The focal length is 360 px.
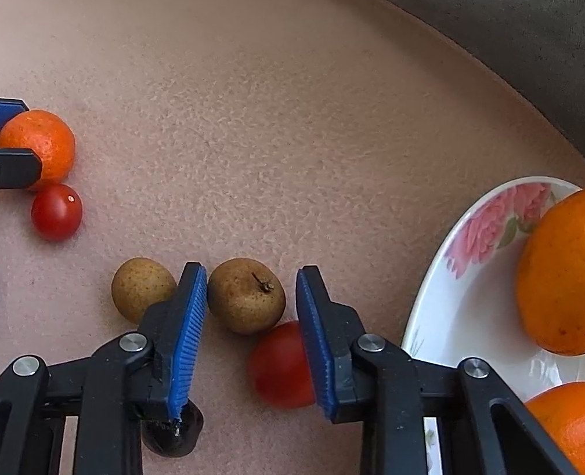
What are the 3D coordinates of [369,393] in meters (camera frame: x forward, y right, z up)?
(0.075, 0.018, -0.036)

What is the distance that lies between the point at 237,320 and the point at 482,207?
10.3cm

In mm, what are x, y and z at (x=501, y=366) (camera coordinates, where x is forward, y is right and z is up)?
(136, 96, -62)

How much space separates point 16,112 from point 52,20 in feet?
0.344

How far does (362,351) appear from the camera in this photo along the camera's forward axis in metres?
0.083

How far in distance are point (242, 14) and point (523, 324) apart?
0.763 feet

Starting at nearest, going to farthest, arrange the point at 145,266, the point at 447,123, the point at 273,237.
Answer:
the point at 145,266 → the point at 273,237 → the point at 447,123

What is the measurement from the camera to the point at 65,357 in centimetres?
12.0

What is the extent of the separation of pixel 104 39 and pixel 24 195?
4.34 inches

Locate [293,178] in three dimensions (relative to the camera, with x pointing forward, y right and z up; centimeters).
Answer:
(15.7, 0.1, 2.6)

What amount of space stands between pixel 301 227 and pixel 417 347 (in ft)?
0.226

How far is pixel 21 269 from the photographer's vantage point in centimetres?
12.8

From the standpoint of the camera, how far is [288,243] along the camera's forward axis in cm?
14.9

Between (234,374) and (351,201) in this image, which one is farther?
(351,201)

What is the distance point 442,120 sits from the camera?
175mm

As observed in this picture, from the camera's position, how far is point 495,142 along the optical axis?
173mm

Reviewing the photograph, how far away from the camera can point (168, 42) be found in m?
0.175

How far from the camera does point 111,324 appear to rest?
0.423ft

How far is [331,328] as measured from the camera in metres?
0.093

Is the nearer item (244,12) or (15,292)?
(15,292)

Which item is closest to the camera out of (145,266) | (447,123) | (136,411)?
(136,411)

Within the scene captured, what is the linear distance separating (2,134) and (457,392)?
0.647 feet
